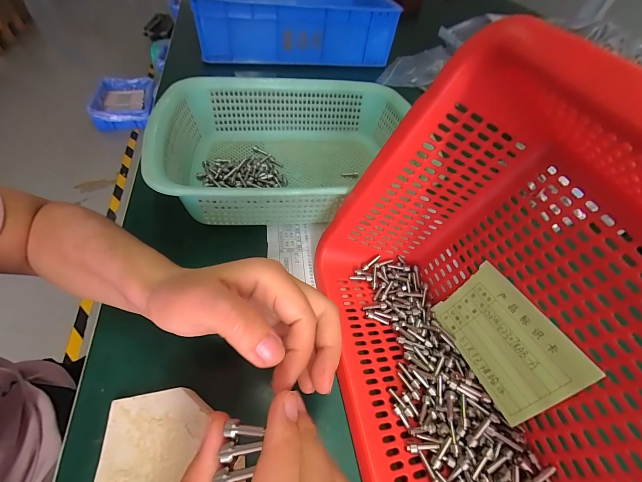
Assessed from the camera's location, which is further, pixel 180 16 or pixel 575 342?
pixel 180 16

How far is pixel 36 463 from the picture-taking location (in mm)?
243

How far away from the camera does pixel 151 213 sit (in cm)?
33.9

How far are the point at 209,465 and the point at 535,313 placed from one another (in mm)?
216

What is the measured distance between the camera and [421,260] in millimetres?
291

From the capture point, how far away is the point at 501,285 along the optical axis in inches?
8.78

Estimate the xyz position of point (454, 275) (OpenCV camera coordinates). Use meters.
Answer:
(0.120, 0.031, 0.259)

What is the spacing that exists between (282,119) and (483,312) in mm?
344

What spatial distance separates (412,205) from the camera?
0.246 meters

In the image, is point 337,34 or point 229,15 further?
point 337,34

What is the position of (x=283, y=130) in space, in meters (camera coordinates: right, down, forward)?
(-0.054, -0.161, 0.419)

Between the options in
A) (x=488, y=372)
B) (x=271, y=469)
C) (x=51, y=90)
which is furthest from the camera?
(x=51, y=90)

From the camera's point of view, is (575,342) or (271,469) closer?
(271,469)

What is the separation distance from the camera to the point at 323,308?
0.185 m

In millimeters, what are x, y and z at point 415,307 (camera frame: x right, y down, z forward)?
(86, 60, 263)

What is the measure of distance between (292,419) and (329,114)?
0.391 metres

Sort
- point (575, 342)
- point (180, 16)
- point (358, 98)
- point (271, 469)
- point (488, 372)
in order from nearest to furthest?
point (271, 469) → point (575, 342) → point (488, 372) → point (358, 98) → point (180, 16)

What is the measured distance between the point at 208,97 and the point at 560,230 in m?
0.389

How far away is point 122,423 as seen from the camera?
7.71 inches

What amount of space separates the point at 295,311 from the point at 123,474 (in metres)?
0.153

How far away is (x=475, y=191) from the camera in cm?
23.7

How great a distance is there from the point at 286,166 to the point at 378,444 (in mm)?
321

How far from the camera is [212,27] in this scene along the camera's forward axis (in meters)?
0.493
